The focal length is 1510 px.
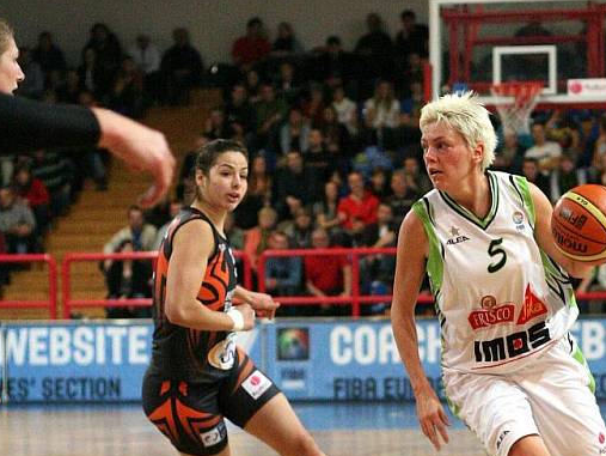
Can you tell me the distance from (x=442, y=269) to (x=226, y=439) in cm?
135

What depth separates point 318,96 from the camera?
22403 millimetres

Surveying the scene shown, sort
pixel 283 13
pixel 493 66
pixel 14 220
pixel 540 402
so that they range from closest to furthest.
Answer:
1. pixel 540 402
2. pixel 493 66
3. pixel 14 220
4. pixel 283 13

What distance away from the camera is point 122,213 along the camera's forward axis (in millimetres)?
23336

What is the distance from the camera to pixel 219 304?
6.48m

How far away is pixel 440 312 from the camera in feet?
19.3

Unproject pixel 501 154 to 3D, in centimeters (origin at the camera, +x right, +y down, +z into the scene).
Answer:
(234, -86, 1798)

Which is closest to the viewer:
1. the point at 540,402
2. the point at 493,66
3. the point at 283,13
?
the point at 540,402

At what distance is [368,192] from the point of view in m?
18.5

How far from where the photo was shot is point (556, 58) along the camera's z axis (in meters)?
15.4

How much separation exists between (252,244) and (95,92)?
8198mm

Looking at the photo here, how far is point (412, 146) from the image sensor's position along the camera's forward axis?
65.8 ft

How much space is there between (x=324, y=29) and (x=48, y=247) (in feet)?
20.4

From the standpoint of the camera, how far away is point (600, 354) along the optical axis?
15990mm

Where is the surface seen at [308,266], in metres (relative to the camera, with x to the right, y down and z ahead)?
(0.07, 0.43, 16.94)

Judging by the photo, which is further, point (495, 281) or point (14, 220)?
point (14, 220)

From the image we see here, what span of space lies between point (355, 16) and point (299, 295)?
9377 mm

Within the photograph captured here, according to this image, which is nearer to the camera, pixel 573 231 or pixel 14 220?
pixel 573 231

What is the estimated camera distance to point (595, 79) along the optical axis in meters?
15.7

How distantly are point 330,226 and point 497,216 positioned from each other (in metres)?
11.8

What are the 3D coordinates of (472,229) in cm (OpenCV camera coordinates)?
(65, 0, 581)

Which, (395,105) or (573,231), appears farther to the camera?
(395,105)

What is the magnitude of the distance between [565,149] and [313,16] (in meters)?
7.88
